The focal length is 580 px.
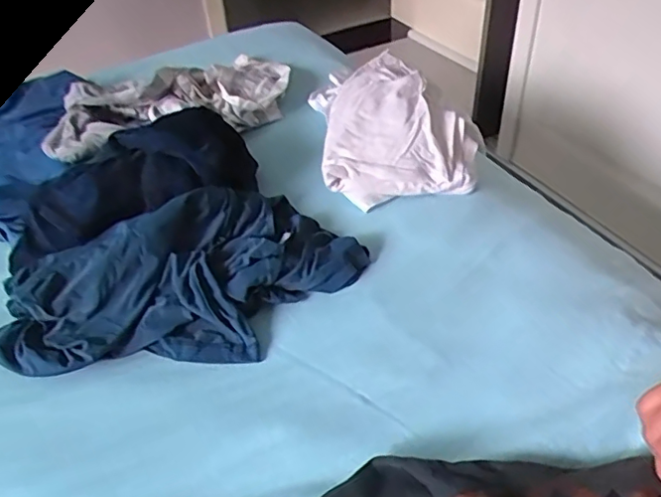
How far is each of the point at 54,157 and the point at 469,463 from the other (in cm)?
55.4

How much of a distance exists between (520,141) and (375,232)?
961mm

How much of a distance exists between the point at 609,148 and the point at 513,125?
51.4 centimetres

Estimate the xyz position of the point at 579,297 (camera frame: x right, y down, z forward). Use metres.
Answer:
(0.231, 0.046, 0.542)

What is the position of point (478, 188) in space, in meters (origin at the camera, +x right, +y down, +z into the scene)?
(0.168, -0.068, 0.661)

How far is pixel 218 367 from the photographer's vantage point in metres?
0.51

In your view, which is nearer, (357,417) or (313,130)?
(357,417)

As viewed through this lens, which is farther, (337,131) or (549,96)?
(549,96)

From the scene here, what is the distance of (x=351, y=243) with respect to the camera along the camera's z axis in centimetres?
58.0

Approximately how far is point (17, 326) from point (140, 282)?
11.5cm

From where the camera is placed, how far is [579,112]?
1.57m

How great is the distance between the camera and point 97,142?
0.68m

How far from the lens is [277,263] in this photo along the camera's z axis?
0.54 metres

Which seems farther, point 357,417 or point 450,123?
point 450,123

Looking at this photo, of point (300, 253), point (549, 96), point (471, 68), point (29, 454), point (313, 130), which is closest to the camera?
point (29, 454)

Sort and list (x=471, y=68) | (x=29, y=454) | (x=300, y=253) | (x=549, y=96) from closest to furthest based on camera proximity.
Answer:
(x=29, y=454) < (x=300, y=253) < (x=549, y=96) < (x=471, y=68)

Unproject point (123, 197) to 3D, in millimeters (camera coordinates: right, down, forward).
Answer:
(-205, -51, 578)

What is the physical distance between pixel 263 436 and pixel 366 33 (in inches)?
102.55

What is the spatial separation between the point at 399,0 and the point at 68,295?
2.24 metres

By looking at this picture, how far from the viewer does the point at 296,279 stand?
21.68 inches

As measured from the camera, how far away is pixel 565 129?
1.57m

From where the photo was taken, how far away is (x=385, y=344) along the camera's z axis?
0.52 meters

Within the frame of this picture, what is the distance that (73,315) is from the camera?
52.5cm
